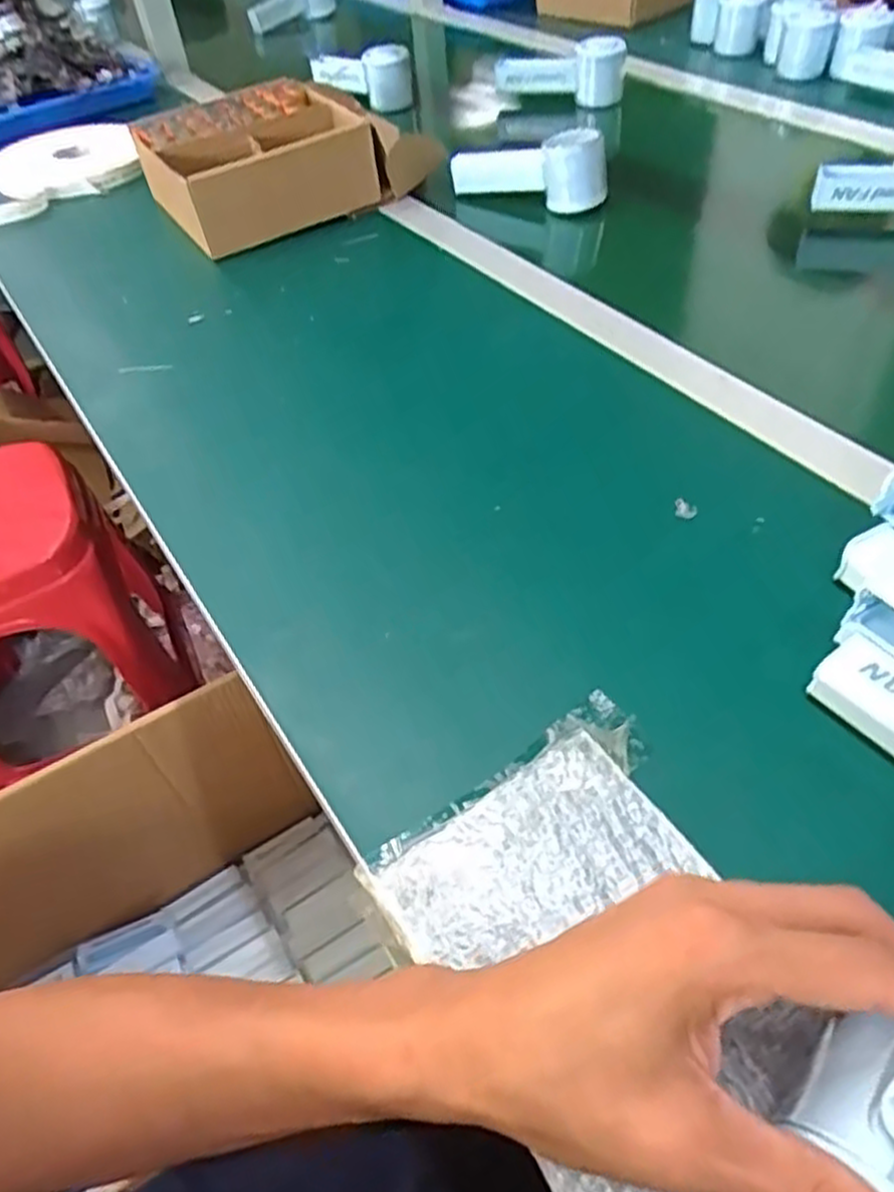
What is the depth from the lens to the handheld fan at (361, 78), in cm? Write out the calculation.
Edges: (311, 76), (412, 76)
Actual size across the line of sight ≈ 12.6 cm
Size in the image = 412 - 311 = 101 px
Focal length ≈ 770 px
Distance from the camera = focal length · actual size / size in the image = 770 · 12.6 / 101 = 96.1 cm
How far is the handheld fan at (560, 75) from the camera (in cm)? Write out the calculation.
Edges: (494, 72), (624, 72)
Actual size across the line of sight ≈ 15.5 cm
Size in the image = 624 - 494 = 130 px
Distance from the camera = focal length · actual size / size in the image = 770 · 15.5 / 130 = 91.8 cm
